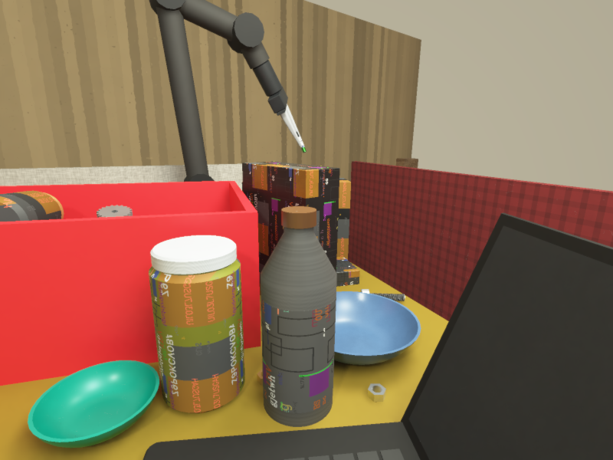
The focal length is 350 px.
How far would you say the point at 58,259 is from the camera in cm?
34.7

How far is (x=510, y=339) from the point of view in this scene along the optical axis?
22.4 cm

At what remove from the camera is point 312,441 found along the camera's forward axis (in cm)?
28.5

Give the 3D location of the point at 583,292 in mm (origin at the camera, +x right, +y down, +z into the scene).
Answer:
(150, 34, 189)

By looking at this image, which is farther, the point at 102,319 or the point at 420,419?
the point at 102,319

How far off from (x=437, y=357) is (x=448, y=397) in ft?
0.110

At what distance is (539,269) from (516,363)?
0.060 m

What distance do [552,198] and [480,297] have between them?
458 millimetres

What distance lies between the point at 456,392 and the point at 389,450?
0.074 m

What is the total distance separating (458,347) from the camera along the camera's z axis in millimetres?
267

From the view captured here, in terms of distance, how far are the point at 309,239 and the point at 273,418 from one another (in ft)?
0.563

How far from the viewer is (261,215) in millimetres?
531

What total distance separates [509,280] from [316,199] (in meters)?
0.264

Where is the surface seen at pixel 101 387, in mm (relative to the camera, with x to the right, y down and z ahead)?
(-203, 156, 347)

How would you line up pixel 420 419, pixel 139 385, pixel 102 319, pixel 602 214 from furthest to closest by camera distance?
1. pixel 602 214
2. pixel 102 319
3. pixel 139 385
4. pixel 420 419

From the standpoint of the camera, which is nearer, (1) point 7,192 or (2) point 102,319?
(2) point 102,319

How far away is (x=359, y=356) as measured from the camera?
358 millimetres

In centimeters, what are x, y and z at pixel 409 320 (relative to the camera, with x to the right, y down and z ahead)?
(13.0, 11.3, 44.0)

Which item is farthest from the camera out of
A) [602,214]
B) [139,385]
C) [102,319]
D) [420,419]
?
[602,214]

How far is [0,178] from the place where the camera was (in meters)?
0.778

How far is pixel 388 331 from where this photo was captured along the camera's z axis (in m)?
0.454

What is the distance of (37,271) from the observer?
1.132 feet

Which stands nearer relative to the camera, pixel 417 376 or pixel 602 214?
pixel 417 376
